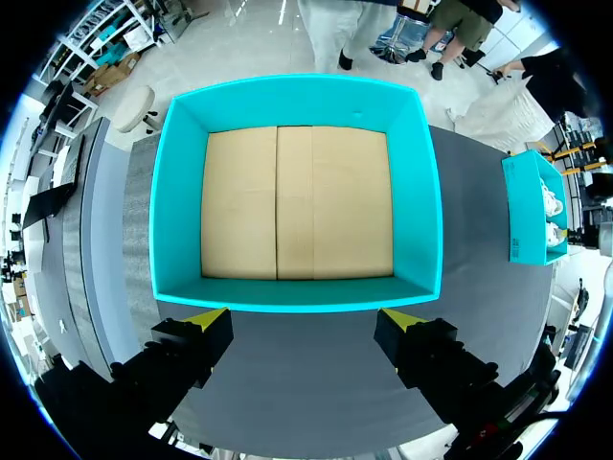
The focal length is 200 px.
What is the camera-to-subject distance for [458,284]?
13.80 inches

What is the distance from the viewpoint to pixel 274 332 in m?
0.348

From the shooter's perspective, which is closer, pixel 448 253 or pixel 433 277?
pixel 433 277

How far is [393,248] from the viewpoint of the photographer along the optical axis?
0.348 metres

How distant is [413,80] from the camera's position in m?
0.928

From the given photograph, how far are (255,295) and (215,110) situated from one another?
304mm

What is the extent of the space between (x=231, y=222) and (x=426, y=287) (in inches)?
12.93

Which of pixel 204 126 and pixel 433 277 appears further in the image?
pixel 204 126

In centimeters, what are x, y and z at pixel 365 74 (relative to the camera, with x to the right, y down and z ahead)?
(37.5, -100.0, 92.7)

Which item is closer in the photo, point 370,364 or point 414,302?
point 414,302

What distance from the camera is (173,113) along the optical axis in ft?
0.738

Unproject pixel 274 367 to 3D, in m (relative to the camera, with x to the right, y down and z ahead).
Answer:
(-0.063, 0.271, 0.348)

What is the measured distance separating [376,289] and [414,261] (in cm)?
7.5

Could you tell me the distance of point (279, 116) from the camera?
313 mm

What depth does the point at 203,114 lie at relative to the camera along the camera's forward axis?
27.7cm

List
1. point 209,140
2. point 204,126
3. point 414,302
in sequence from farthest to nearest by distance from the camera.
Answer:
point 209,140 > point 204,126 > point 414,302

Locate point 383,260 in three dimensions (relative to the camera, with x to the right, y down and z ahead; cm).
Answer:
(14.2, 4.6, 34.7)

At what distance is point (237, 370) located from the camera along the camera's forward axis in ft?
1.139

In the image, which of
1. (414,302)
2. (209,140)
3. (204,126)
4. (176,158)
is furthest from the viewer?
(209,140)

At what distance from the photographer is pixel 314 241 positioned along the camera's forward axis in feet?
1.138

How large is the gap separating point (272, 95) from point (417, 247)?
1.028 ft

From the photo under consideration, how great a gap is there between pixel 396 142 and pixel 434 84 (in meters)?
1.346

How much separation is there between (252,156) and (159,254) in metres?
0.232
